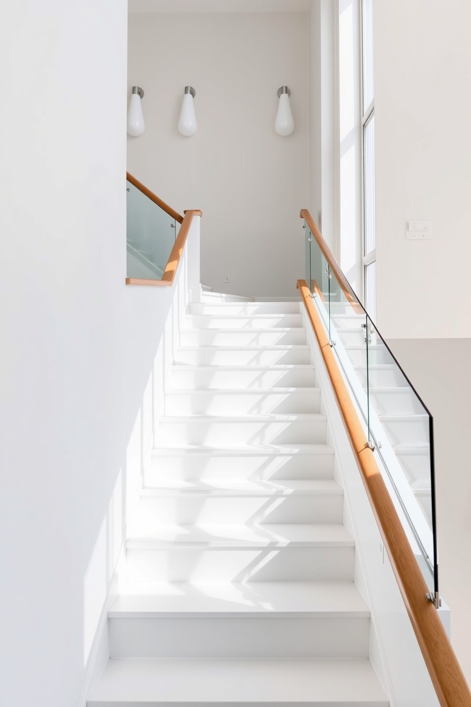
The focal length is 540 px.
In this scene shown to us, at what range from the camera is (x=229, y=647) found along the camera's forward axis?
7.79ft

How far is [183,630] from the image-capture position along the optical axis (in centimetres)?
237

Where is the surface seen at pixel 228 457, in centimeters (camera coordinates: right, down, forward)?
(-4, 63, 327)

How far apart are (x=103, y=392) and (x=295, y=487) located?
1.27 meters

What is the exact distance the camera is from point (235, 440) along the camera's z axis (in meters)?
3.52

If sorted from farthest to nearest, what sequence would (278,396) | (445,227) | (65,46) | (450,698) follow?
(445,227)
(278,396)
(65,46)
(450,698)

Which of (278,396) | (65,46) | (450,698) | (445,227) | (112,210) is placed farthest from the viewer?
(445,227)

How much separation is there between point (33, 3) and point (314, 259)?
3167 millimetres

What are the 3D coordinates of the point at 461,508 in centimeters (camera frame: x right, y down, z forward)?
(199, 137, 477)

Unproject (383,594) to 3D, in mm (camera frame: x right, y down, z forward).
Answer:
(608, 988, 2221)

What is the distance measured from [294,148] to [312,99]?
2.12 feet

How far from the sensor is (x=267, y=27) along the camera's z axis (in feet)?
24.0

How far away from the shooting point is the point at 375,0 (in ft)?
15.2

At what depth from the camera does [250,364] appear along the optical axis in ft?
13.9

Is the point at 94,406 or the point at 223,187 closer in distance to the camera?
the point at 94,406

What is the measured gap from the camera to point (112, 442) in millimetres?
2521

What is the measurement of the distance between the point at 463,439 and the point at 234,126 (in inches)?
199

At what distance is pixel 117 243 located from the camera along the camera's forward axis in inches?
108

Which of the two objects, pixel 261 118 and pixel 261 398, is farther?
pixel 261 118

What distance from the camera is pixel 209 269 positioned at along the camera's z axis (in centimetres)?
738

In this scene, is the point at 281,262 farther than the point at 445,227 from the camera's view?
Yes

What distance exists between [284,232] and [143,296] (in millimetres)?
4474

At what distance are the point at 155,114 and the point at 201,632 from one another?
22.3ft
